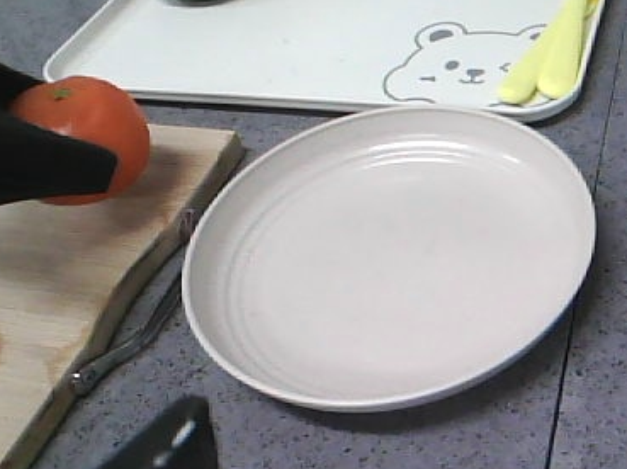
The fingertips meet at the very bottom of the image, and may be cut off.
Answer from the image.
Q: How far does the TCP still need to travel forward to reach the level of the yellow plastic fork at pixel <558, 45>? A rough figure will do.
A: around 42 cm
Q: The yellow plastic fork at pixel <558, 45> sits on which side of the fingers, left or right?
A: right
